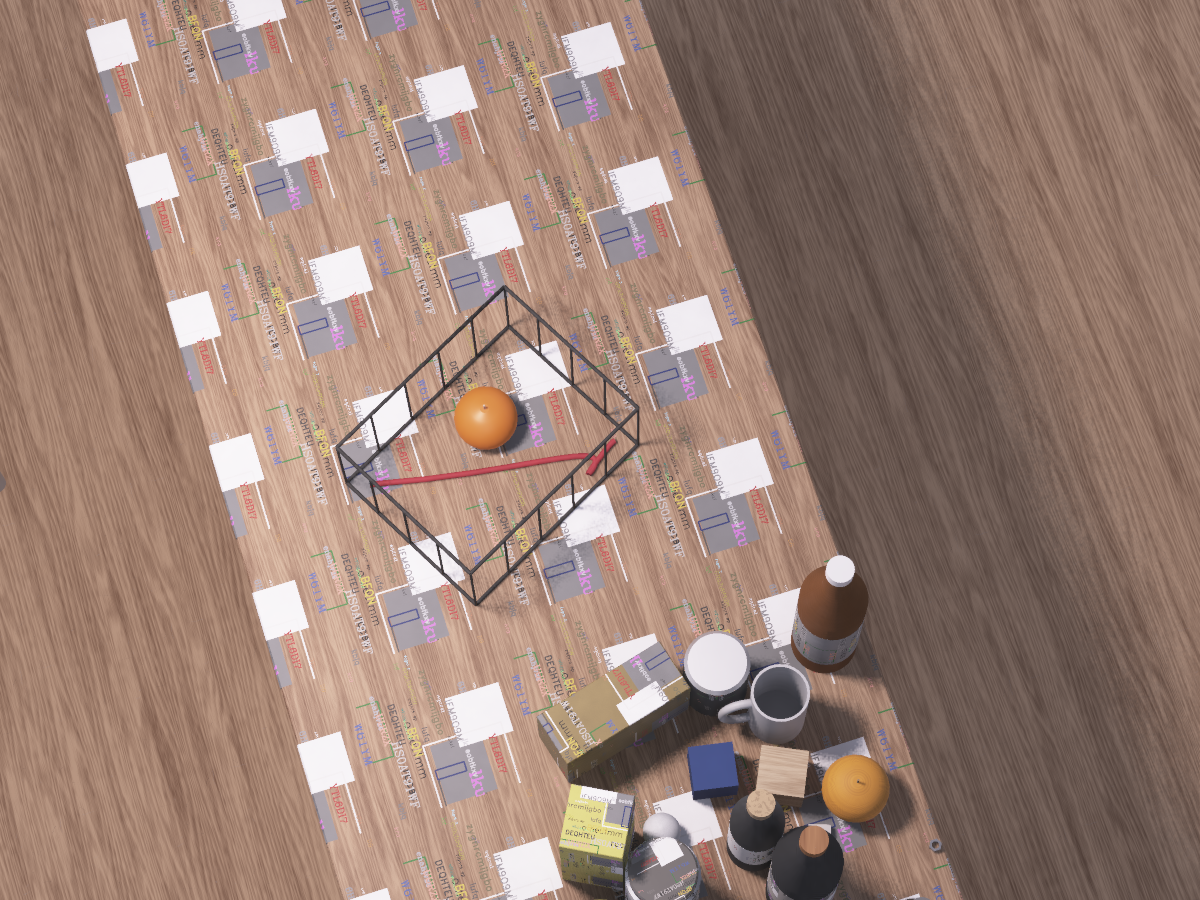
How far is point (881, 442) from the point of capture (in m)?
4.557

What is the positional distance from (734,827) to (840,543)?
1191mm

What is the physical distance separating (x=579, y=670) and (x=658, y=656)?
134 millimetres

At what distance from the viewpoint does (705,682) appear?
3455 millimetres

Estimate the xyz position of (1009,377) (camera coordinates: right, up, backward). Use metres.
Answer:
(0.602, 0.107, -4.587)

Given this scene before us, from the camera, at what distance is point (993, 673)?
14.591ft

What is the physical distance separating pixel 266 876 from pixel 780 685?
111.6 centimetres

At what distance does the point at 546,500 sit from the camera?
349.7 cm

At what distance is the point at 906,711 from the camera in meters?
4.431

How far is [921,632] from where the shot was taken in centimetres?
446.7

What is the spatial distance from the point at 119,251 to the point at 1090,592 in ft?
4.987

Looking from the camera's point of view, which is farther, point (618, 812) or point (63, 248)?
point (63, 248)

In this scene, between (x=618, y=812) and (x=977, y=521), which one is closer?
(x=618, y=812)

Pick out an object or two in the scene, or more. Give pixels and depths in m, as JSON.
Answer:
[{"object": "bottle", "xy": [755, 830], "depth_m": 3.341}]

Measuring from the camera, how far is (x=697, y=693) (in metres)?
3.475

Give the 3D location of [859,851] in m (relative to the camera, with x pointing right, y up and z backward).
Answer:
(0.292, -0.451, -3.506)

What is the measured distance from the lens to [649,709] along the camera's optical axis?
136.12 inches
